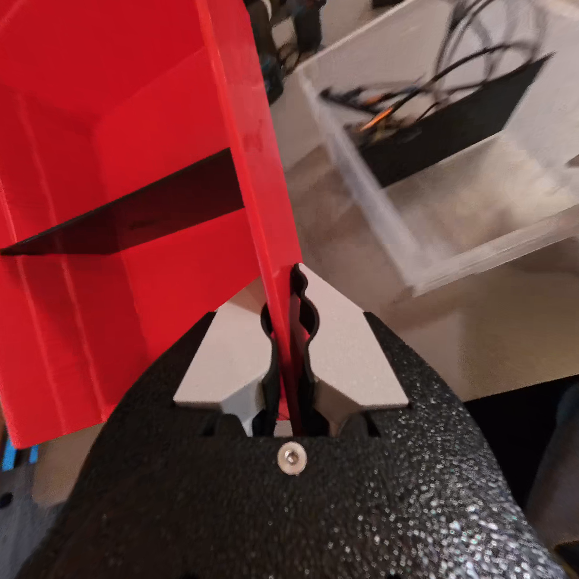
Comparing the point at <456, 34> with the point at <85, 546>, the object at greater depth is the point at <456, 34>.
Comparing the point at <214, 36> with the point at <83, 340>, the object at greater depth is the point at <83, 340>.
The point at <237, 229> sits 19.7 cm from the camera.
